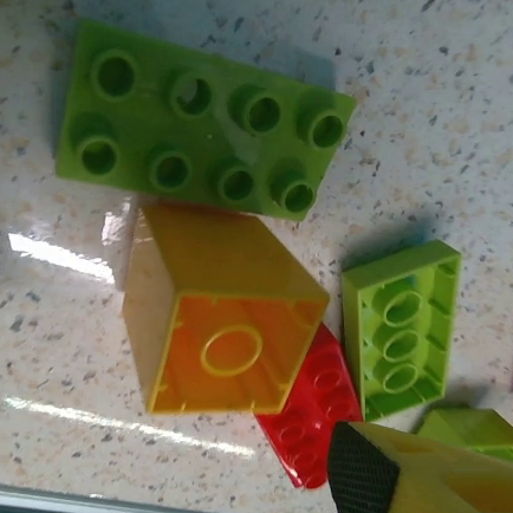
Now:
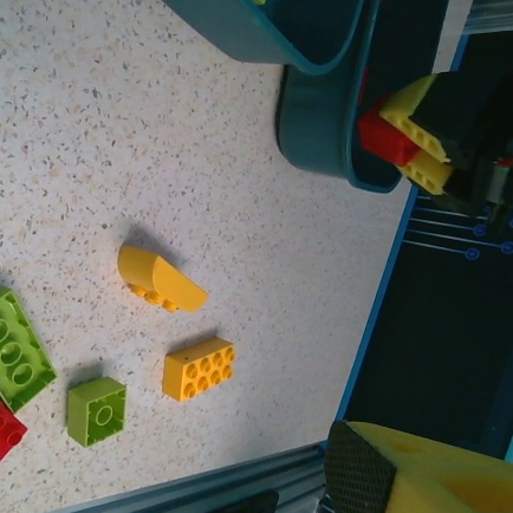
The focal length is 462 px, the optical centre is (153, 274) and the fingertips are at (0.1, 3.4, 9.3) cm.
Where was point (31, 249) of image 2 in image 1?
[500, 191]
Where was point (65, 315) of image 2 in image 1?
[486, 306]
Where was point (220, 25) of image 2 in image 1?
out of view
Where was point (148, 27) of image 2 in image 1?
out of view
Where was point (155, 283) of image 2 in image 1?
out of view
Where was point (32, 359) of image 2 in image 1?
[417, 359]
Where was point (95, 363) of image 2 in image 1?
[482, 384]
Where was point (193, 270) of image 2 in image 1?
out of view
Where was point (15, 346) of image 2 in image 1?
[412, 337]
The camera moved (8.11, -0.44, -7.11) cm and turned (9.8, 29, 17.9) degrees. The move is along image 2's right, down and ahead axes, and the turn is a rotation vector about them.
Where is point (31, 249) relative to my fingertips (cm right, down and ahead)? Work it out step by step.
Same point in image 1: (500, 191)
Lens distortion: small
Without the rotation = (500, 191) rotated by (-9.8, -29, -17.9) degrees = (195, 230)
Parallax in x = 195 - 31 = 164 px
Pixels from centre = 195 - 153 = 42 px
Depth = (focal length · move right - pixels from centre · move ahead) / parallax = (462 · 8.11 - 42 · (-7.11)) / 164 = (3746.82 - (-298.62)) / 164 = 4045.44 / 164 = 24.7 cm
Right of the camera = (x - centre x) · depth / focal length = (31 - 153) · 24.7 / 462 = -6.5 cm
Down from the camera = (y - centre y) · depth / focal length = (249 - 274) · 24.7 / 462 = -1.3 cm
From the fingertips = (right, down, depth) - fingertips = (-6.5, -1.3, 24.7) - (0.1, 3.4, 9.3) = (-6.6, -4.7, 15.4) cm
Would the fingertips close on that exact spot? no
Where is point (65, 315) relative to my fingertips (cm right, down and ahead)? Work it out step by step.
Same point in image 1: (486, 306)
Lens distortion: small
Without the rotation = (486, 306) rotated by (-9.8, -29, -17.9) degrees = (218, 320)
Parallax in x = 218 - 65 = 153 px
Pixels from centre = 218 - 153 = 65 px
Depth = (focal length · move right - pixels from centre · move ahead) / parallax = (462 · 8.11 - 65 · (-7.11)) / 153 = (3746.82 - (-462.15)) / 153 = 4208.97 / 153 = 27.5 cm
Right of the camera = (x - centre x) · depth / focal length = (65 - 153) · 27.5 / 462 = -5.2 cm
Down from the camera = (y - centre y) · depth / focal length = (315 - 274) · 27.5 / 462 = 2.4 cm
From the fingertips = (right, down, depth) - fingertips = (-5.2, 2.4, 27.5) - (0.1, 3.4, 9.3) = (-5.3, -1.0, 18.2) cm
Would the fingertips close on that exact spot? no
